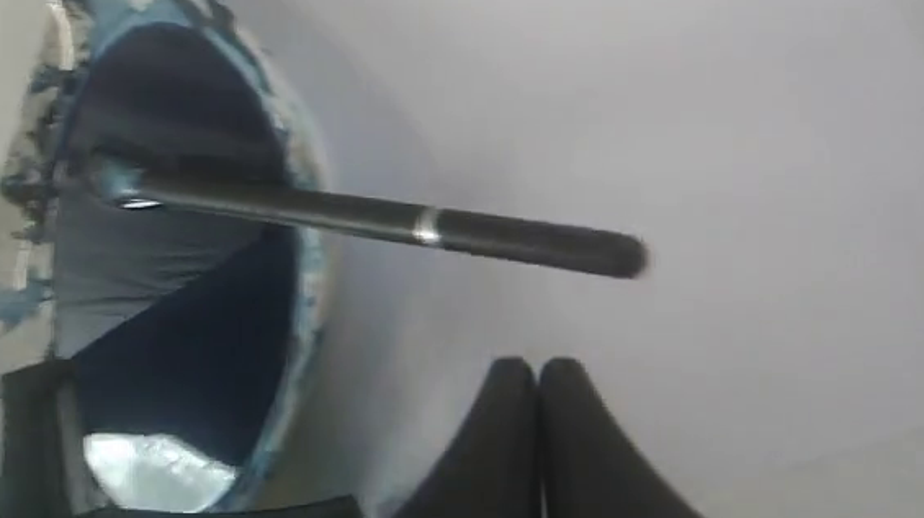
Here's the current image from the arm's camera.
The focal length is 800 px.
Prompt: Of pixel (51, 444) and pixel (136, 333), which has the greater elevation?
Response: It's pixel (51, 444).

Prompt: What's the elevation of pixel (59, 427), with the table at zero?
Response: It's 6.8 cm up.

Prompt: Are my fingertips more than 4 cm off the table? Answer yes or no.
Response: Yes.

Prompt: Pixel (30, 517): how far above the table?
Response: Its height is 8.5 cm.

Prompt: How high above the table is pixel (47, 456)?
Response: Its height is 7.4 cm.

